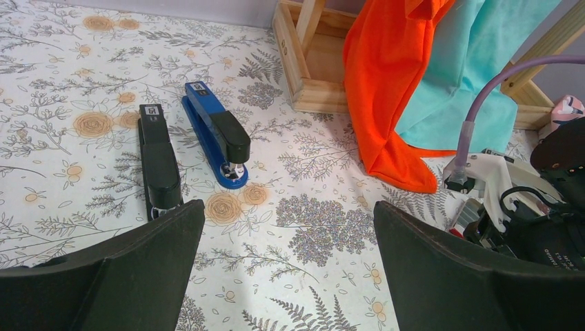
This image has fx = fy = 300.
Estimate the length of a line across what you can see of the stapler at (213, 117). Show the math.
Real span ≈ 14.5 cm
Opposite edges: (197, 81), (244, 184)
Apparent span = √((244 - 197)² + (184 - 81)²) = 113 px
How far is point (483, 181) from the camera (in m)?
0.272
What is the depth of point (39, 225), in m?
0.267
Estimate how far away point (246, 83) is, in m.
0.456
